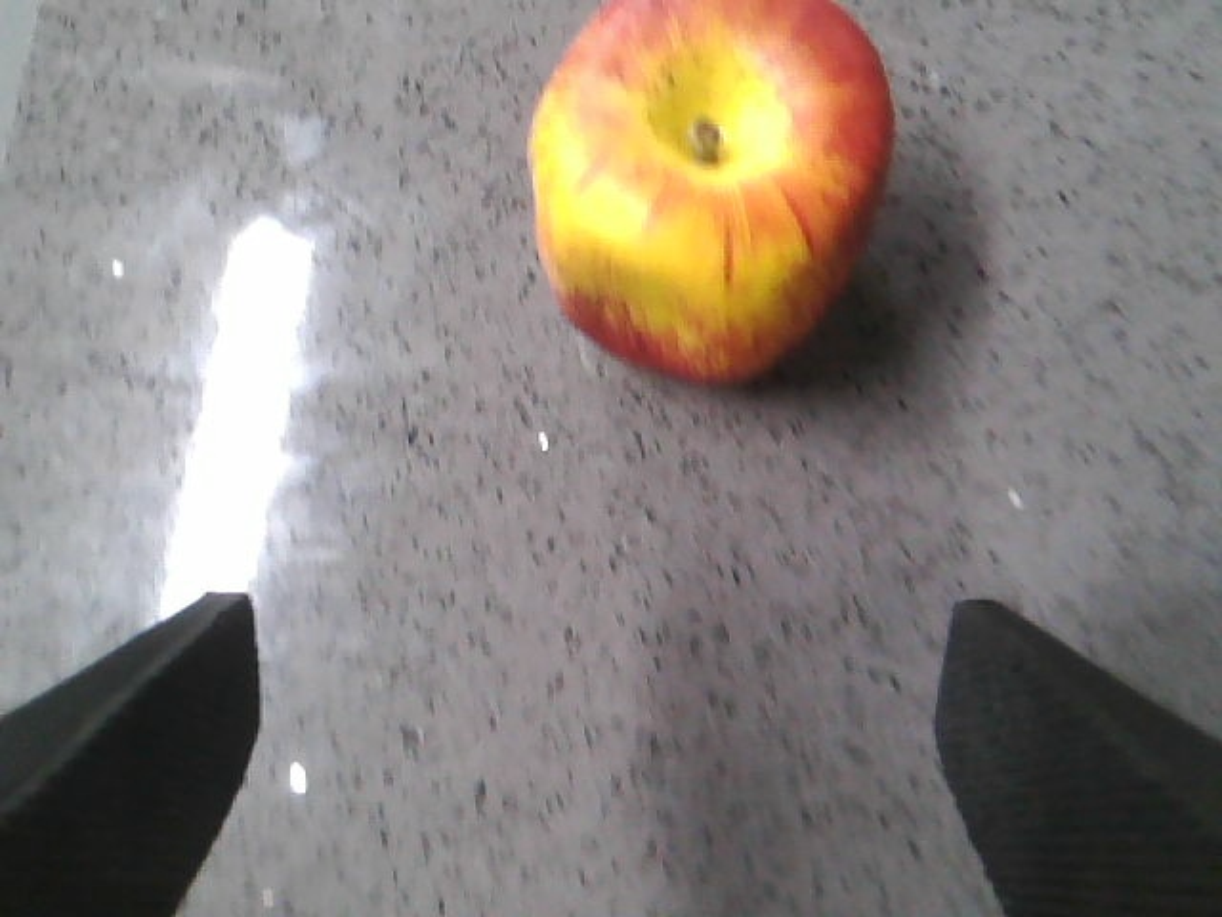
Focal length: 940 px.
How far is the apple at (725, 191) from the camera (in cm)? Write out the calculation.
Real size ~ 6.0 cm
Edges: (533, 191), (881, 191)
Apparent size = 881 - 533 = 348 px
Depth = focal length * real size / apparent size = 940 * 6.0 / 348 = 16.2 cm
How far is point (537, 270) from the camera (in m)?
0.231
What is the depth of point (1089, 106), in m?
0.231
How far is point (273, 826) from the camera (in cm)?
20.5
